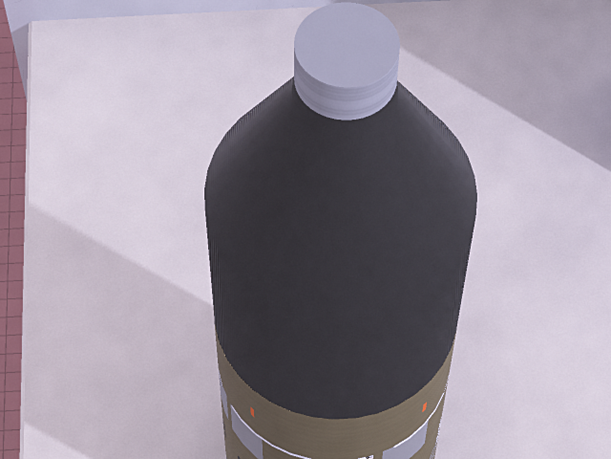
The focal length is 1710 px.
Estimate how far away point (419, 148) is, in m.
0.515
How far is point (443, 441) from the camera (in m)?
0.759
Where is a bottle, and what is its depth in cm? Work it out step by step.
Pixel: (338, 254)
Edge pixels: (206, 230), (473, 230)
Apparent size = 473 - 206 = 267 px
True size: about 8.4 cm
Distance from the camera = focal length * true size / apparent size = 1710 * 8.4 / 267 = 53.8 cm
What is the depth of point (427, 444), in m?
0.660
